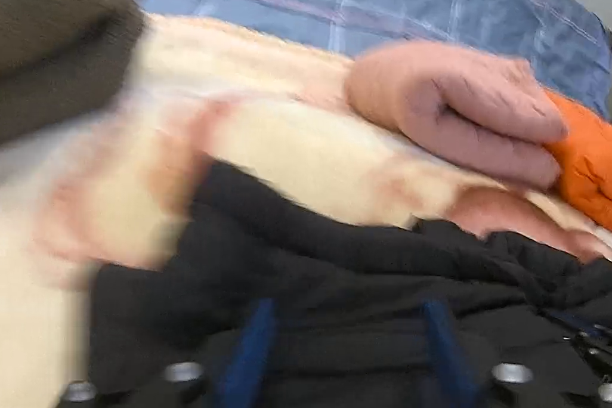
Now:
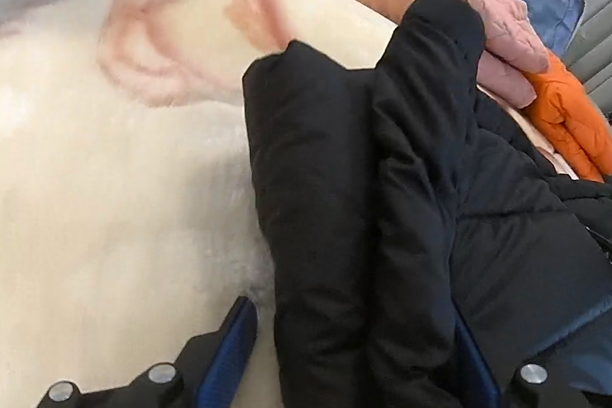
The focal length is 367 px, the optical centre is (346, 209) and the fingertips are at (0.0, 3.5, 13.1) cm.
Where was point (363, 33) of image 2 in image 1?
[318, 157]
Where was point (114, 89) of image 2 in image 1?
[34, 278]
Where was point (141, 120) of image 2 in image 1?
[49, 308]
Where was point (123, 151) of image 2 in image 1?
[33, 334]
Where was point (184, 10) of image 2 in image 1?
[106, 181]
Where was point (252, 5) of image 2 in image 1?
[175, 161]
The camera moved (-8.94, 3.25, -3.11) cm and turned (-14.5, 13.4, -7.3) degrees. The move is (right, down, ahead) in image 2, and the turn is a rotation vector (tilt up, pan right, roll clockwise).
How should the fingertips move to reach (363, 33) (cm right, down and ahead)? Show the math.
In image 1: (318, 157)
Lens distortion: significant, but it mostly cancels in the depth
Corrected for the turn = (318, 157) rotated by (14.5, -13.4, 7.3) degrees = (237, 42)
Disparity in x = 237 - 363 = -126 px
Pixels from centre = 237 - 346 = -109 px
Depth = (focal length · move right - pixels from centre · move ahead) / disparity = (367 · (-8.94) - (-109) · (-3.11)) / (-126) = (-3280.98 - 338.99) / (-126) = -3619.97 / (-126) = 28.7 cm
Right of the camera ≈ 1.4 cm
Down from the camera ≈ -15.0 cm
From the fingertips = (right, down, depth) - fingertips = (1.4, -15.0, 28.7) - (0.0, 3.5, 13.1) = (1.4, -18.5, 15.6) cm
Between the fingers? no
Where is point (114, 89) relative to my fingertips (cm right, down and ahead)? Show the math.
In image 1: (34, 278)
Lens distortion: too large to triangulate
Depth ≈ 12.3 cm
Right of the camera ≈ -9.6 cm
Down from the camera ≈ -4.9 cm
From the fingertips = (right, down, depth) - fingertips = (-9.6, -4.9, 12.3) - (0.0, 3.5, 13.1) = (-9.6, -8.4, -0.8) cm
Between the fingers? no
